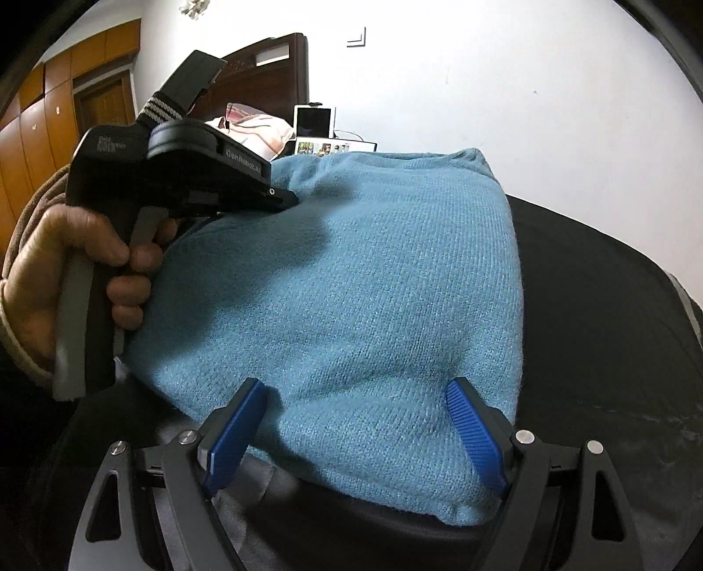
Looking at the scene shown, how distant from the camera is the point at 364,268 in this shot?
0.435 ft

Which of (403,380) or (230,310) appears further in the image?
(230,310)

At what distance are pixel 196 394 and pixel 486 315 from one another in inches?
5.43

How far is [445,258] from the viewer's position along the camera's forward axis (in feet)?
0.435

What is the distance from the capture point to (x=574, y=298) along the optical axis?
181mm

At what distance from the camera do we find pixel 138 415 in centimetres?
11.2

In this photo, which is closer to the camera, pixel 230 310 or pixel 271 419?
pixel 271 419

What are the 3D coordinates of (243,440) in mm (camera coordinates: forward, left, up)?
(79, 39, -46)

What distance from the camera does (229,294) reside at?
0.431 feet

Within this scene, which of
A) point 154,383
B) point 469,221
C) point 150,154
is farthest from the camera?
point 469,221

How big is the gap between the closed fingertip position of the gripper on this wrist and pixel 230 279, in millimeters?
88

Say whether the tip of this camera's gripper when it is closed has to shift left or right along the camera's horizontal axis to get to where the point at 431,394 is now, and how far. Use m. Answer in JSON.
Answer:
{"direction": "right", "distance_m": 0.028}

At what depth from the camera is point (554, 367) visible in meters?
0.137

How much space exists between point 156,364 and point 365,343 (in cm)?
11.0

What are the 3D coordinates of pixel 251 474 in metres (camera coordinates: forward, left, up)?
(0.100, 0.049, -0.077)

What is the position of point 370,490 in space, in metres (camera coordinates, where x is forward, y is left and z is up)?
(0.086, -0.005, -0.070)

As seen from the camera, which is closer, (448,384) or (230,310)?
(448,384)

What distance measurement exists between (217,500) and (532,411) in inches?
6.61

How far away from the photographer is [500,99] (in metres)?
0.536

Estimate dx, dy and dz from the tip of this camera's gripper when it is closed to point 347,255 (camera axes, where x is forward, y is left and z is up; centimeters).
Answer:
(1.0, 0.6, 6.3)

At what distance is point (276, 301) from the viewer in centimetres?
12.6

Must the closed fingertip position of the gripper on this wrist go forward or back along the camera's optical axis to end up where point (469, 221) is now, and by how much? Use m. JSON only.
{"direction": "forward", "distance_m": 0.022}

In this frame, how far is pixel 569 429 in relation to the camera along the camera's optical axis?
108 mm

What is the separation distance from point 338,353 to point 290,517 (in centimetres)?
7.8

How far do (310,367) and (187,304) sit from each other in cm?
8.4

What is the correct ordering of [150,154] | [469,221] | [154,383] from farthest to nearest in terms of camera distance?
[469,221] → [154,383] → [150,154]

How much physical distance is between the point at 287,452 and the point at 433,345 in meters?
0.074
